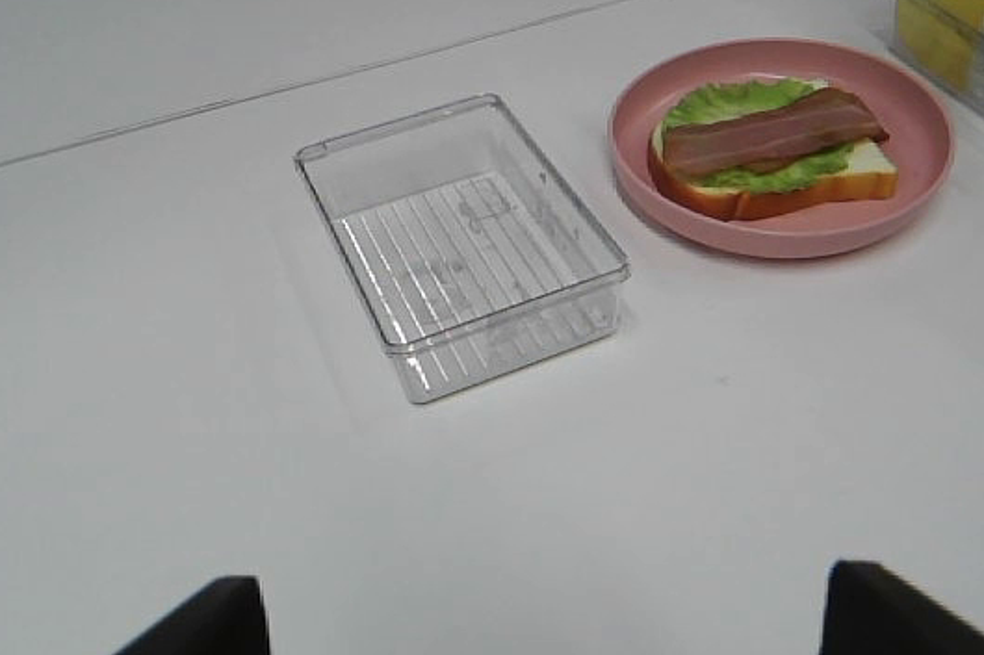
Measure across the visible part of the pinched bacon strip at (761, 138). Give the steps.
Physical span ~ 12.9 cm
Edges: (667, 163), (868, 110)
Apparent span = sqrt((868 - 667)**2 + (163 - 110)**2) = 208 px
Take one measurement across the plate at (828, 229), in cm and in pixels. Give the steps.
Physical span ~ 20.4 cm
Edges: (611, 148), (953, 148)
Apparent span = 953 - 611 = 342 px
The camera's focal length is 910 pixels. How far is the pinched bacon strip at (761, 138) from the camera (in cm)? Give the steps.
Depth = focal length * physical span / apparent span = 910 * 12.9 / 208 = 56.4 cm
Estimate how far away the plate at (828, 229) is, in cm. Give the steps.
Depth = focal length * physical span / apparent span = 910 * 20.4 / 342 = 54.3 cm
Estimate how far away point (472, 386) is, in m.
0.48
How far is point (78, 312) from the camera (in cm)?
53.5
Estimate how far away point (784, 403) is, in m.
0.46
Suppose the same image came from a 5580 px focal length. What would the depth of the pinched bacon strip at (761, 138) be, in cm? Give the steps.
Depth = focal length * physical span / apparent span = 5580 * 12.9 / 208 = 346.1 cm
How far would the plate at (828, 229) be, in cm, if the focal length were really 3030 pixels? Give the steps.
Depth = focal length * physical span / apparent span = 3030 * 20.4 / 342 = 180.7 cm
